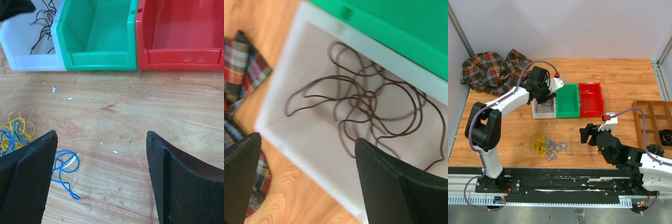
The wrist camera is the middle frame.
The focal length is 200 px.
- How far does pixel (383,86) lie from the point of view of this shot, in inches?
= 7.8
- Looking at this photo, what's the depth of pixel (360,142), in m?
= 0.137
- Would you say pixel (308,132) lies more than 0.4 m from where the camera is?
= No
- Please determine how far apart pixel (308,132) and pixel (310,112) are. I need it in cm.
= 3.4
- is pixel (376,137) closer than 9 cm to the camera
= No
